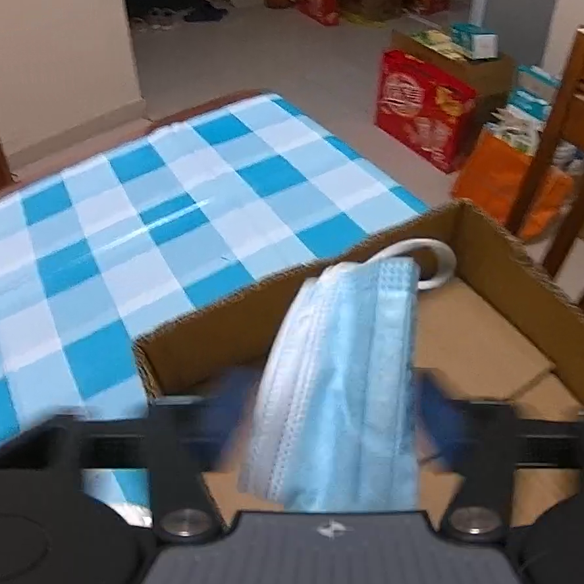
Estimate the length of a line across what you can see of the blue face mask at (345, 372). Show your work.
True size ≈ 3.9 cm
Endpoints: (268, 361), (409, 382)
Apparent size = √((409 - 268)² + (382 - 361)²) = 143 px
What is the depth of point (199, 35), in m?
2.708
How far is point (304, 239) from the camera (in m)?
0.431
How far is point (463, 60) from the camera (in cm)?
160.3
